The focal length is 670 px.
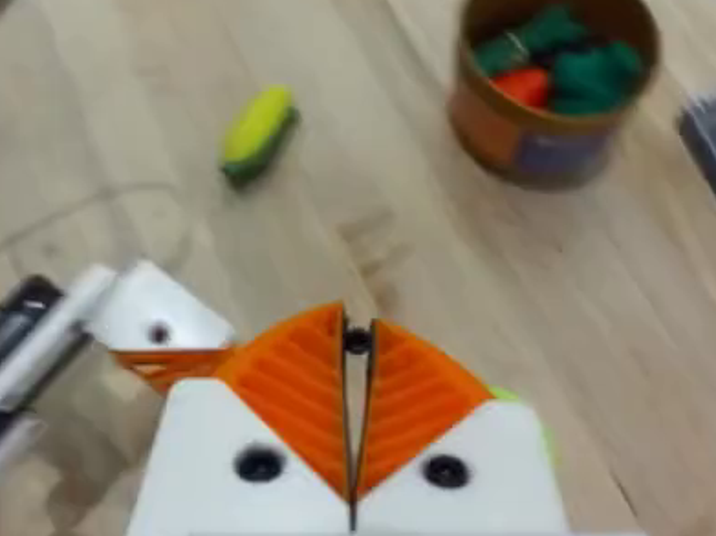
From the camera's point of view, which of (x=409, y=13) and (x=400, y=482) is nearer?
(x=400, y=482)

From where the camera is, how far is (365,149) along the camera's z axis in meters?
0.535

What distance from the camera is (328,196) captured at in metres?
0.517

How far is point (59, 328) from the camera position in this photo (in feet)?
0.879

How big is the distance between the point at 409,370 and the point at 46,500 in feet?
1.163

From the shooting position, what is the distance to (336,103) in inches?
21.62

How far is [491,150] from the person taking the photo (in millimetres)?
504

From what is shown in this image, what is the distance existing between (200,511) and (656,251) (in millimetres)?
474

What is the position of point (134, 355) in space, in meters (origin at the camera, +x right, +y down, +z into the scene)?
(-0.095, 0.038, 0.283)

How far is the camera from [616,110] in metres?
0.442

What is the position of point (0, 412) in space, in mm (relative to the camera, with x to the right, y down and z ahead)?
(-154, 62, 283)

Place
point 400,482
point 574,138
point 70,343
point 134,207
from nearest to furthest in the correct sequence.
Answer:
point 400,482
point 70,343
point 574,138
point 134,207

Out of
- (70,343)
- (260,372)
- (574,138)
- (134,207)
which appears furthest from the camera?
(134,207)

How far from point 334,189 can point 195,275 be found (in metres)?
0.125

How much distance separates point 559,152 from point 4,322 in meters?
0.371

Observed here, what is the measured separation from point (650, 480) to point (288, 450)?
1.284 feet

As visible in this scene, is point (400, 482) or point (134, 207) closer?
point (400, 482)

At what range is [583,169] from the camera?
53.4 cm

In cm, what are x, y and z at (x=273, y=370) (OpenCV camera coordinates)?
(-2.1, 2.5, 16.5)

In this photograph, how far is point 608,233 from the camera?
20.47 inches

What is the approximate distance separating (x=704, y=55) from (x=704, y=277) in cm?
20.9

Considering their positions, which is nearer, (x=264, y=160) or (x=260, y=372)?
(x=260, y=372)

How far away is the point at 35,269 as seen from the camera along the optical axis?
1.579ft
